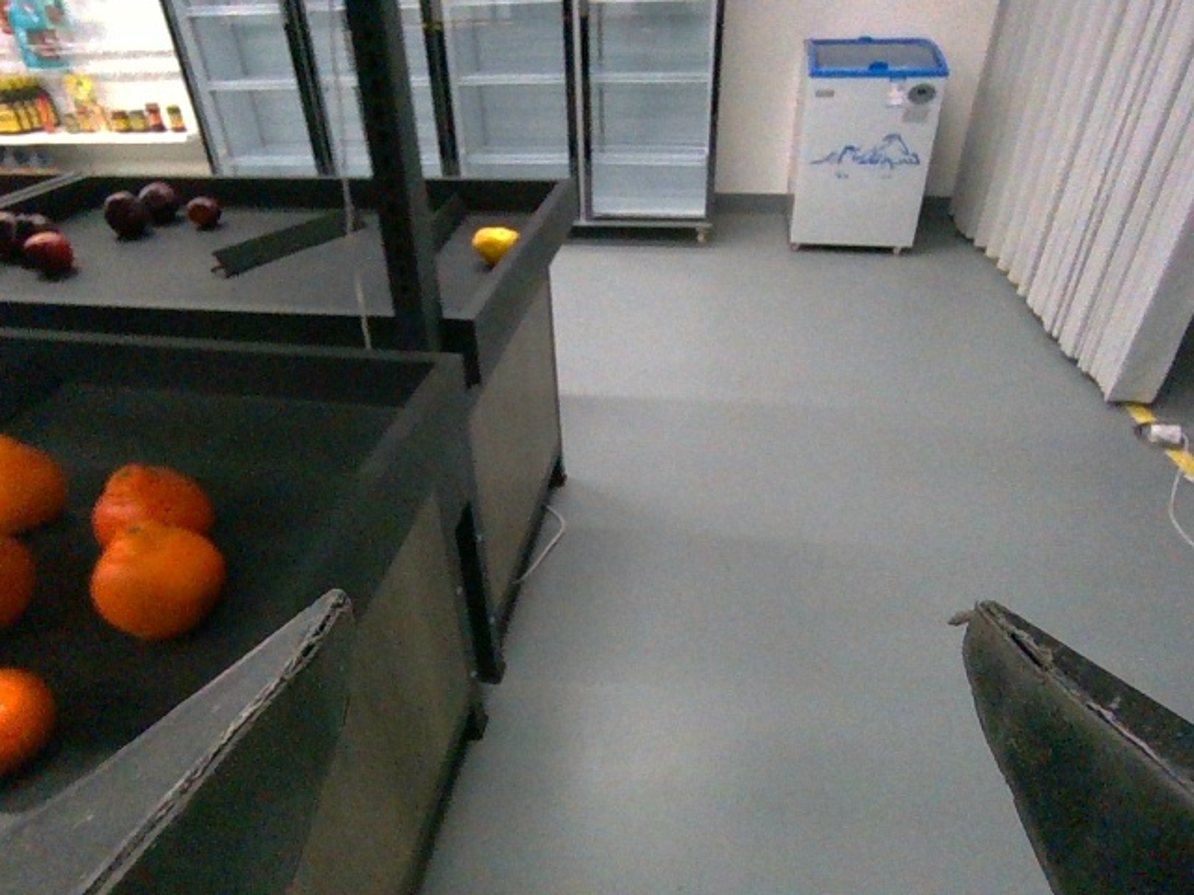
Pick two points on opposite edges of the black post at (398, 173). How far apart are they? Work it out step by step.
Real size ≈ 5.4 cm
Edge pixels: (373, 178), (421, 170)
Size in the image = √((421 − 373)² + (178 − 170)²) = 49 px
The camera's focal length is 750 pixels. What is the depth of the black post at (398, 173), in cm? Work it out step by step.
Depth = focal length × real size ÷ size in the image = 750 × 5.4 ÷ 49 = 82.7 cm
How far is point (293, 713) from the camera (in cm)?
8.2
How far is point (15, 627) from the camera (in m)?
0.65
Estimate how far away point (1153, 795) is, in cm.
7.0
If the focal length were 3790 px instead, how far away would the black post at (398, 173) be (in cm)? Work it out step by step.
Depth = focal length × real size ÷ size in the image = 3790 × 5.4 ÷ 49 = 417.7 cm
